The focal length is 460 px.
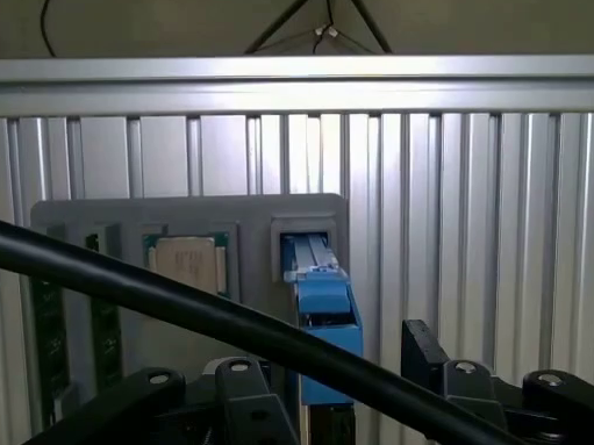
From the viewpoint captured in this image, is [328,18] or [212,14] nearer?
[328,18]

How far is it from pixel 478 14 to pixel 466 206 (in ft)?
3.29

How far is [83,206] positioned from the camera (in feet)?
0.98

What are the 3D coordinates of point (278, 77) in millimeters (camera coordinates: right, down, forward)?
(-12, -95, 296)

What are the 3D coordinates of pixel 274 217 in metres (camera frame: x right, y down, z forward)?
(-0.014, -0.003, 0.294)

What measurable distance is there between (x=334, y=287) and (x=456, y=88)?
210 mm

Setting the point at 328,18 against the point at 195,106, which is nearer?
the point at 195,106

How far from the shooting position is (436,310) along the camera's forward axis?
312mm

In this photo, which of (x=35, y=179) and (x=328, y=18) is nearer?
(x=35, y=179)

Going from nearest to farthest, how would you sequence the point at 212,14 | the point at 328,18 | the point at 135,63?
the point at 135,63 < the point at 328,18 < the point at 212,14

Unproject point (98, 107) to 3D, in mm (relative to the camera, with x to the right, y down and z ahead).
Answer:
(-130, -75, 299)

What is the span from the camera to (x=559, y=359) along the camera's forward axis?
31.6cm

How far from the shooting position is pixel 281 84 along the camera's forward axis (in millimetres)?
298

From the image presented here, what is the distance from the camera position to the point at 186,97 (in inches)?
11.76

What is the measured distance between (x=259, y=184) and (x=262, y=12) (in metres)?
0.93

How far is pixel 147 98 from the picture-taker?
29.9 cm

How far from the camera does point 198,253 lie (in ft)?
0.94

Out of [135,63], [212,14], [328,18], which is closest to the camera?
[135,63]

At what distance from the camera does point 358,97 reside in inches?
11.72

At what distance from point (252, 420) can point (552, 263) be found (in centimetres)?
29.1

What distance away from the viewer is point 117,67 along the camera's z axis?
0.969ft

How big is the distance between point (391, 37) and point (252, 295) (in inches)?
38.64

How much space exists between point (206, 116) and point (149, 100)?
0.126ft
